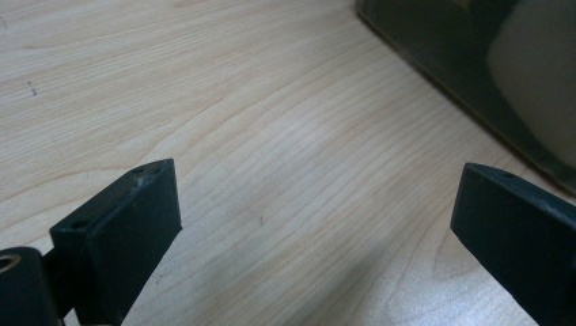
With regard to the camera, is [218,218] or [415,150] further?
[415,150]

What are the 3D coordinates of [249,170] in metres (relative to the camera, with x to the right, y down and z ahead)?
(-0.018, 0.003, 0.140)

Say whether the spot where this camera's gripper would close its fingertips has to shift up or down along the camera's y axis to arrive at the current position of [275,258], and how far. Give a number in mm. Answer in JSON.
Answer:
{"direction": "down", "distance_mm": 32}

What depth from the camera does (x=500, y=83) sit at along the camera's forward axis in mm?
149

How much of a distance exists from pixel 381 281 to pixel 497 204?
59 millimetres

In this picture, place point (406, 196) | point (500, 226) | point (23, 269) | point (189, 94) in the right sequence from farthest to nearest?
point (189, 94) > point (406, 196) > point (500, 226) > point (23, 269)

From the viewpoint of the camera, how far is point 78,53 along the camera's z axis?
17.3 cm

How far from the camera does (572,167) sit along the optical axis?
0.452 ft

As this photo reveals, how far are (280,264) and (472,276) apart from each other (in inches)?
3.15

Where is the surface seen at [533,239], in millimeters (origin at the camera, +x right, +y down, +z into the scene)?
(56, 18, 67)

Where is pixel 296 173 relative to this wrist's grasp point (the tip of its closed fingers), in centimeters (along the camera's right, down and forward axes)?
(-0.5, -0.3, 2.8)

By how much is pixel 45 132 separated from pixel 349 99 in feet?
0.518

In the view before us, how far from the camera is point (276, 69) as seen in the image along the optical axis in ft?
0.579

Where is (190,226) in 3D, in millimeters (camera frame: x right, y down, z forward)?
(-41, 27, 125)

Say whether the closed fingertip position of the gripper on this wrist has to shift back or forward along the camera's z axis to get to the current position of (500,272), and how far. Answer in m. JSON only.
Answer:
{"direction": "back", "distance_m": 0.037}

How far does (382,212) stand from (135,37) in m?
0.179

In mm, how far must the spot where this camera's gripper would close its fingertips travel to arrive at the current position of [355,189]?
34

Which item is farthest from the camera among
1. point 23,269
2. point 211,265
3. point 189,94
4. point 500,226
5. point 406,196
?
point 189,94

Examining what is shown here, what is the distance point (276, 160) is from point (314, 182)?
2.1cm

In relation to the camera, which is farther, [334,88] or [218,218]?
[334,88]

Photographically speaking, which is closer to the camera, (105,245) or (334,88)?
(105,245)

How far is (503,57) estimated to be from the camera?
143 millimetres

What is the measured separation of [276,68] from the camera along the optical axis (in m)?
0.177

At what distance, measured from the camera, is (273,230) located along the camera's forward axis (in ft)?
0.415

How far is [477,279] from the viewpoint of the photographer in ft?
0.399

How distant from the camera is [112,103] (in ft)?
0.510

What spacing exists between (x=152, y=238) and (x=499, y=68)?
6.75 inches
